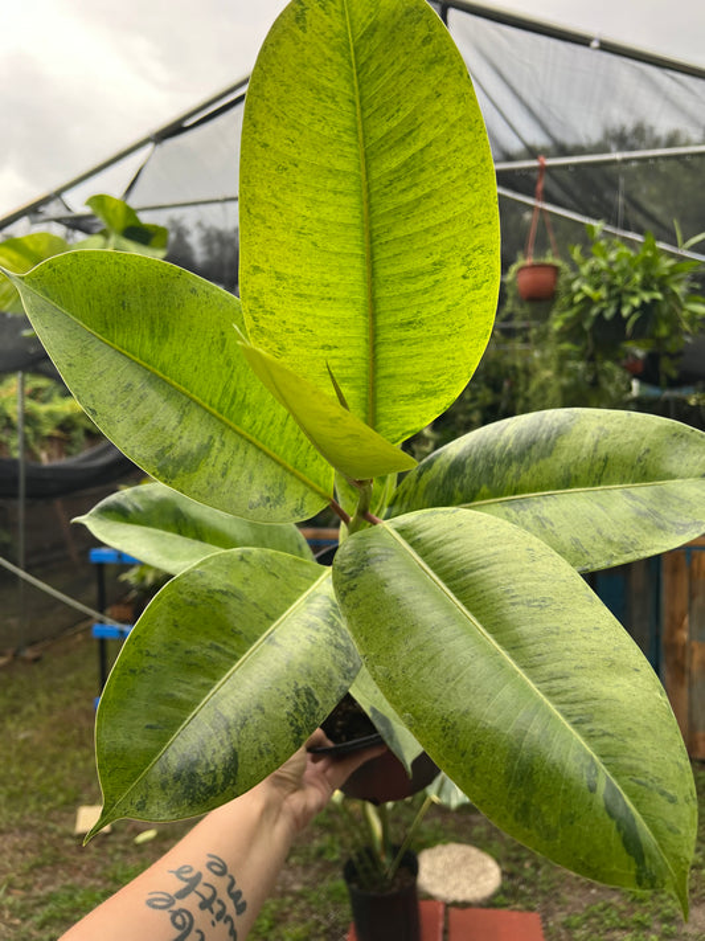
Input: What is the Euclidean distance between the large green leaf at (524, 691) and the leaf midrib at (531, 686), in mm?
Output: 5 millimetres
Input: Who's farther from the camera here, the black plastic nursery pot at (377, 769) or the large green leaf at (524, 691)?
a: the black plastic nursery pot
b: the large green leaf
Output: a
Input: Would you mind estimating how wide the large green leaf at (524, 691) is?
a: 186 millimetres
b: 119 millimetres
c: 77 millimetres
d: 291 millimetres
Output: b
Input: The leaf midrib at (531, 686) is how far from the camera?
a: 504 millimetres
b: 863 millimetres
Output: a
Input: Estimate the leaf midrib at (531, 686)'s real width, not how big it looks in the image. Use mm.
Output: 3 millimetres
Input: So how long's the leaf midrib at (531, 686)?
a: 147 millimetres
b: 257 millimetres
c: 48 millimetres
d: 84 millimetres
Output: b
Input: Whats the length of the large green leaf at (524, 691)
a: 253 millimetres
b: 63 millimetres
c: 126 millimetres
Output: a
